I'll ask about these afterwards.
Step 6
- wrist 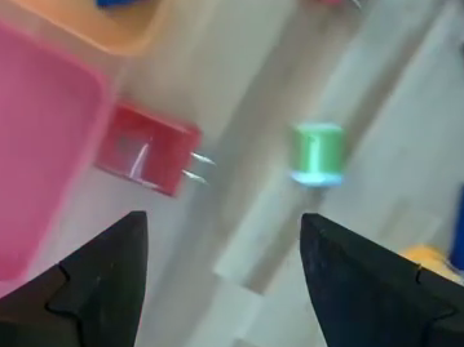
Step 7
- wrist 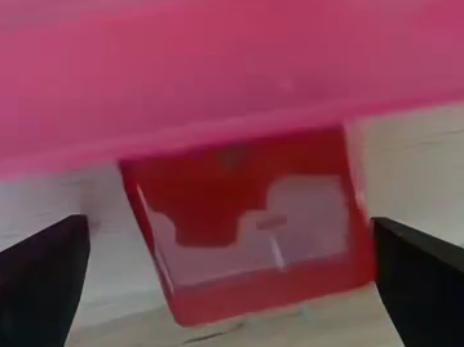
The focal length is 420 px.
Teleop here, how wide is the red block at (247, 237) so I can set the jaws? roughly 4.5 cm
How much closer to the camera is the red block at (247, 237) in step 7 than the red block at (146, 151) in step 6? 17.1 cm
